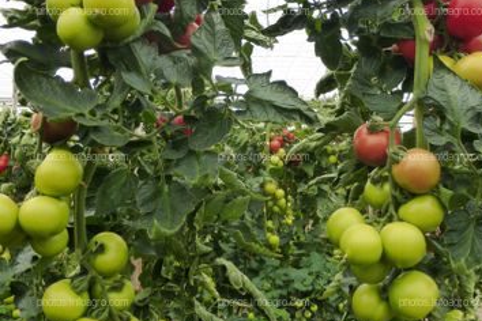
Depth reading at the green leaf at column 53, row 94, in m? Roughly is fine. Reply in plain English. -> Close to 1.1 meters.
